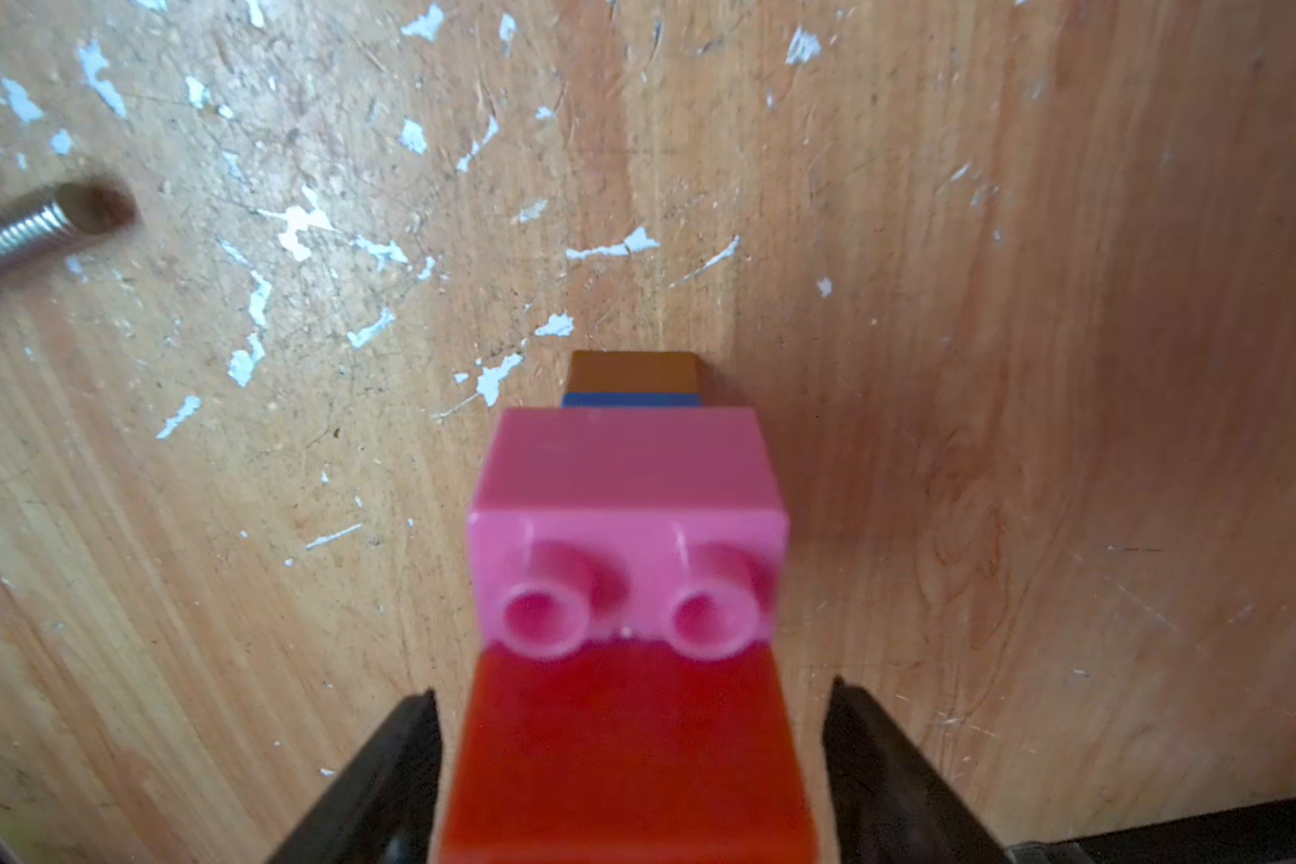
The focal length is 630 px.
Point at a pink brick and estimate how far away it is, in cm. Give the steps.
Position in the image: (630, 523)
Opposite edges: (468, 533), (787, 533)
Span in the image = 787 - 468 = 319 px
Physical span ~ 3.3 cm
Depth = focal length * physical span / span in the image = 630 * 3.3 / 319 = 6.5 cm
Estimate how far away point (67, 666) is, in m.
0.218
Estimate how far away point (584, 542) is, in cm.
6.6
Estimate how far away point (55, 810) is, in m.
0.254
